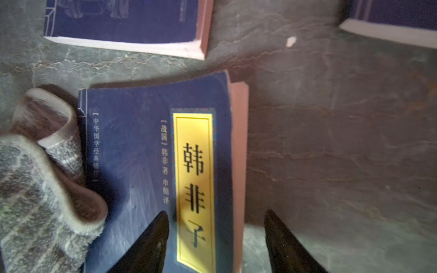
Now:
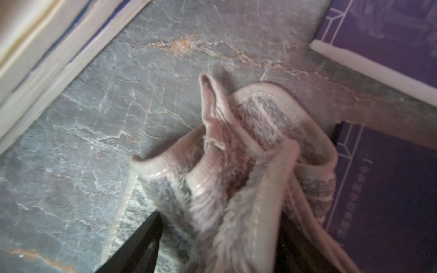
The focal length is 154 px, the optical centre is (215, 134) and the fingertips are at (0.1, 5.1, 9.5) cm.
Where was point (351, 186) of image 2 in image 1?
[93, 136]
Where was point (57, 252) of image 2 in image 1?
out of view
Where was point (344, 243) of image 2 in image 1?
[98, 178]
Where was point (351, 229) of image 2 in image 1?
[100, 166]
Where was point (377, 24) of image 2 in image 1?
[77, 7]
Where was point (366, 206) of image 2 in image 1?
[105, 146]
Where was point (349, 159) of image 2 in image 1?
[85, 117]
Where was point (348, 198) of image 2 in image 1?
[93, 145]
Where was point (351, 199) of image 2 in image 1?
[95, 145]
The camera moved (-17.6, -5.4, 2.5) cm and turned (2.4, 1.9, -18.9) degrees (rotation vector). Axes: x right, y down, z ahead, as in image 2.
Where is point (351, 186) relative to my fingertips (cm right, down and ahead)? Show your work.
Same point in image 1: (93, 136)
Lens distortion: small
Without the rotation = (93, 136) rotated by (-2.4, -1.9, 18.9) degrees = (90, 101)
Shift in x = 90 - 351 = -261 px
Pixels from centre = 90 - 215 = -125 px
Depth = (focal length * move right - pixels from centre * move ahead) / shift = (154 * (-17.6) - (-125) * 2.5) / (-261) = (-2710.4 - (-312.5)) / (-261) = -2397.9 / (-261) = 9.2 cm
Right of the camera ~ 8.2 cm
Down from the camera ~ 2.9 cm
From the fingertips = (right, down, depth) - fingertips = (8.2, 2.9, 9.2) - (0.1, 5.1, 9.5) = (8.1, -2.2, -0.3) cm
Between the fingers? no
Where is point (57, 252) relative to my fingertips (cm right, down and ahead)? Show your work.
Same point in image 1: out of view, so can't triangulate
Depth by eye ~ 11.2 cm
Right of the camera ~ -11.6 cm
Down from the camera ~ 8.0 cm
From the fingertips = (right, down, depth) - fingertips = (-11.6, 8.0, 11.2) - (0.1, 5.1, 9.5) = (-11.7, 2.9, 1.7) cm
Between the fingers? no
